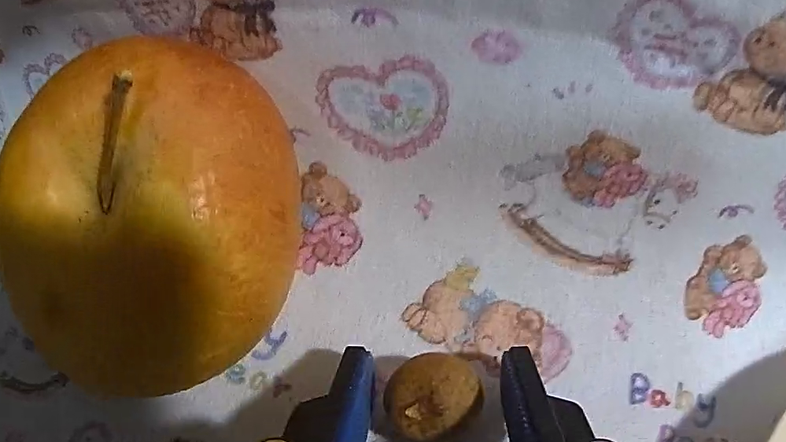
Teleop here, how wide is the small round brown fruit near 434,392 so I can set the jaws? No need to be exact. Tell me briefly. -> It measures about 0.02 m.
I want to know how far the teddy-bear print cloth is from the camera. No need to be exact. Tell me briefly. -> Approximately 0.10 m.
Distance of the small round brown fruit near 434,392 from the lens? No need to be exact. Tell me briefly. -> I'd say 0.11 m.
